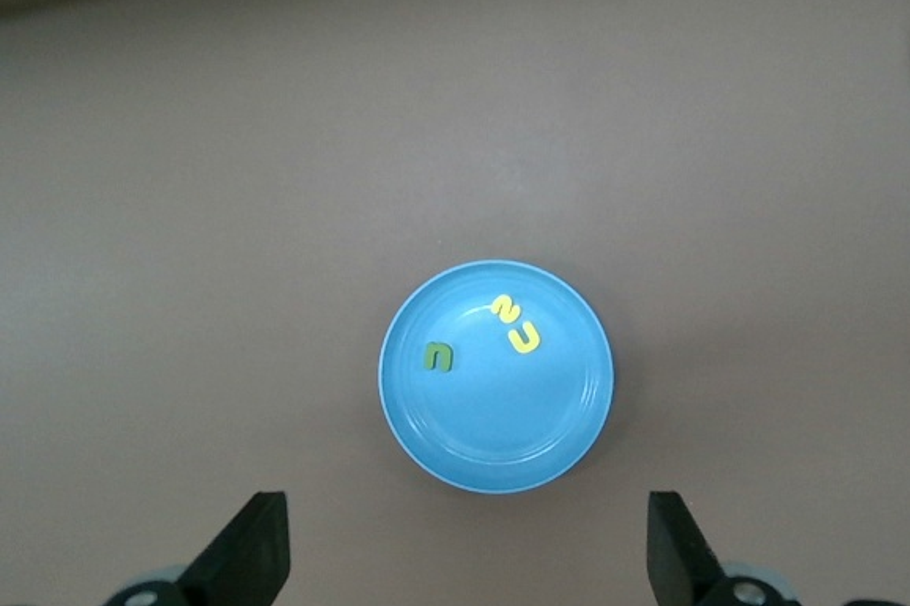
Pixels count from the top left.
<question>distance from fingertips to the round mid-blue plate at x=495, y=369?</question>
<answer>roughly 36.6cm</answer>
